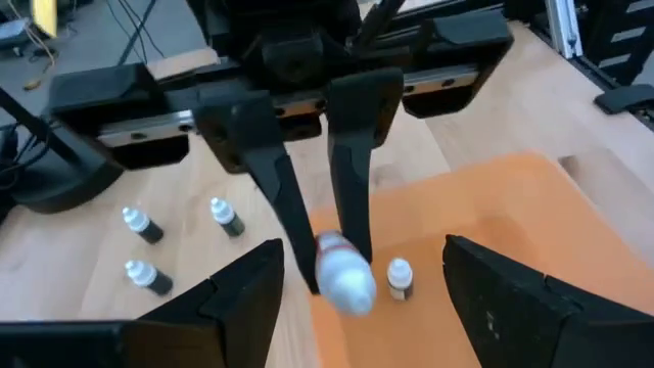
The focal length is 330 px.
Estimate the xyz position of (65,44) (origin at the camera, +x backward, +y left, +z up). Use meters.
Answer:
(-3.208, 2.588, 1.404)

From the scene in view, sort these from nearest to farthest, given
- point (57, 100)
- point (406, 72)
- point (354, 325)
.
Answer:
point (57, 100) → point (406, 72) → point (354, 325)

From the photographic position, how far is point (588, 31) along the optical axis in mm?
466

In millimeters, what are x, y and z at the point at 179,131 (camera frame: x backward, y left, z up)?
(-148, 67, 25)

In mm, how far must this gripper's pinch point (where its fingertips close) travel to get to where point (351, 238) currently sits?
18

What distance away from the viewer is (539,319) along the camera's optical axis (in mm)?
63

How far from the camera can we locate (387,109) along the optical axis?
0.143 metres

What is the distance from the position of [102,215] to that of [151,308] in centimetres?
15.8

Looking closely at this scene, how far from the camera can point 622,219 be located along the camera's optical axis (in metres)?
0.260

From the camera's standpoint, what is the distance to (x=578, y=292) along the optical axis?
66 millimetres

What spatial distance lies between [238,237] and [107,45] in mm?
3536

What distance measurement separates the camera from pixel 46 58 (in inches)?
122.80

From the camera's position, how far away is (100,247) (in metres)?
0.351

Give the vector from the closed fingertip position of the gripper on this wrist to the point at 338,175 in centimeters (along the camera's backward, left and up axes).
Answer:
(-2.2, 0.7, 2.4)

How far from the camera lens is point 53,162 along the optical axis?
16.60 inches

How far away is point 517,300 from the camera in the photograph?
6.9 centimetres

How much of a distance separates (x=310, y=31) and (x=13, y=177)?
0.473 m

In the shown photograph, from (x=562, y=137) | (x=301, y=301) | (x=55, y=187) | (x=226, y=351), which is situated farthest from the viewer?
(x=55, y=187)

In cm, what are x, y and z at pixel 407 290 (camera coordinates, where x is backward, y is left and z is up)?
(-24.1, -5.6, -7.5)

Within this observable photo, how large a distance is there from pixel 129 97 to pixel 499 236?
0.881 feet

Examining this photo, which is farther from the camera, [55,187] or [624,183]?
[55,187]

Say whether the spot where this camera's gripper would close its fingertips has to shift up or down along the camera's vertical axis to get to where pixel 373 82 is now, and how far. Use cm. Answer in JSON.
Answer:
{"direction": "up", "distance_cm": 6.1}

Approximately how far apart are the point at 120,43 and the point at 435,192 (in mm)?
3555

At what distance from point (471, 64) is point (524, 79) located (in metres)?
0.293

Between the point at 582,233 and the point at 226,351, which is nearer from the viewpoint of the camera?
the point at 226,351

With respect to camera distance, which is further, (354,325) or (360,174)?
(354,325)

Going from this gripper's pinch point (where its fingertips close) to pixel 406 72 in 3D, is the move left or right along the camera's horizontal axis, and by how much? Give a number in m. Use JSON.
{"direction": "right", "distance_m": 0.026}
